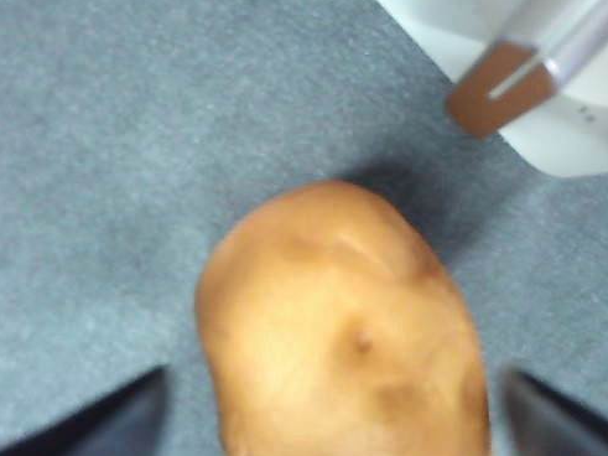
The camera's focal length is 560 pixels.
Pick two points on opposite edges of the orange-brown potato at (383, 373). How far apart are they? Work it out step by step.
Real span ≈ 5.5 cm
Edge pixels: (217, 407), (481, 354)
Span in pixels = √((481 - 217)² + (407 - 354)²) = 269 px
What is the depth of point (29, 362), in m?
0.145
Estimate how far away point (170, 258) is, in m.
0.149
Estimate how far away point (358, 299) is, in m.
0.103
